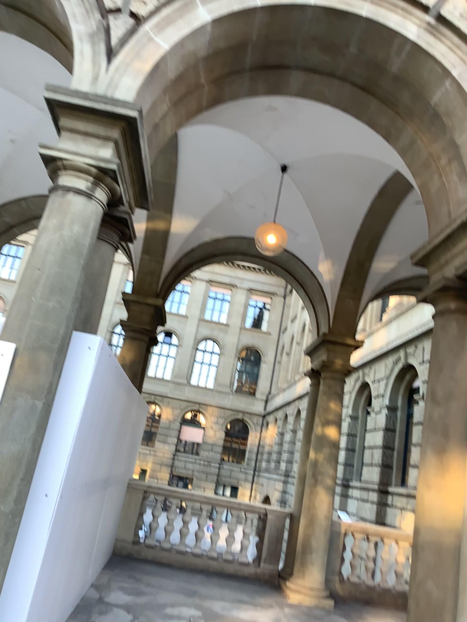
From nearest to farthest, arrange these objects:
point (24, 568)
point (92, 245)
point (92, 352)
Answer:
point (24, 568)
point (92, 352)
point (92, 245)

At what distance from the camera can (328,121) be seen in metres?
4.95

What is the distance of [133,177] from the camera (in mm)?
3797

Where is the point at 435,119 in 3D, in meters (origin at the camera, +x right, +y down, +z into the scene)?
(1.63, -1.49, 4.14)

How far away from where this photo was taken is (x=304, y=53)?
427 cm

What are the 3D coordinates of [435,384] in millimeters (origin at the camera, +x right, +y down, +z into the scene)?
(1531, 601, 3904)

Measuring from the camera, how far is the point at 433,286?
13.9 feet

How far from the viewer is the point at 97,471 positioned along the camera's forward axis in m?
4.52

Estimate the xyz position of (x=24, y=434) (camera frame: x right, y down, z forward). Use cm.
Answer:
(-116, 73, 289)

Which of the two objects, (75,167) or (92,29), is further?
(92,29)

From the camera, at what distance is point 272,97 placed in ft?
15.8

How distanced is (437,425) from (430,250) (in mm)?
1486

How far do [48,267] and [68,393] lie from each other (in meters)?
0.79

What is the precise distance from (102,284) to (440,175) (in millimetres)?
2914

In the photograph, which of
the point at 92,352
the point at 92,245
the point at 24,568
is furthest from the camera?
the point at 92,245

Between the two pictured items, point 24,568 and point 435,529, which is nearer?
point 24,568

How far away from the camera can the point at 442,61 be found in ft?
12.4

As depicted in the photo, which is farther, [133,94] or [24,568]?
[133,94]

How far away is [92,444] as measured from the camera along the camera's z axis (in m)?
3.97

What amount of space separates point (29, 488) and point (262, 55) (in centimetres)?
367

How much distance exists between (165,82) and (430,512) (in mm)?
3633

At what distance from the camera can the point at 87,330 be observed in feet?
12.3

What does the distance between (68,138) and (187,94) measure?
1.35 meters
